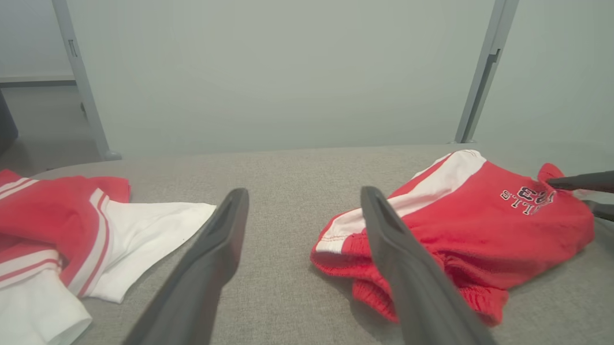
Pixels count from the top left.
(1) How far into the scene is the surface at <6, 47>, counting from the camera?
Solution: 212.2 centimetres
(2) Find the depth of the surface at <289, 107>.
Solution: 71.1 centimetres
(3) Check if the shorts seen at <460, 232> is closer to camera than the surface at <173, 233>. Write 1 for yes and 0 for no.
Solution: 1
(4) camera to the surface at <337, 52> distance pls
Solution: 66.3 centimetres
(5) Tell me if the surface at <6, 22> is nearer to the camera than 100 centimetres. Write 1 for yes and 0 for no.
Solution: 0
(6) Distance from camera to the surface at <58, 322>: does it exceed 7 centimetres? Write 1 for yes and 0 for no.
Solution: 1
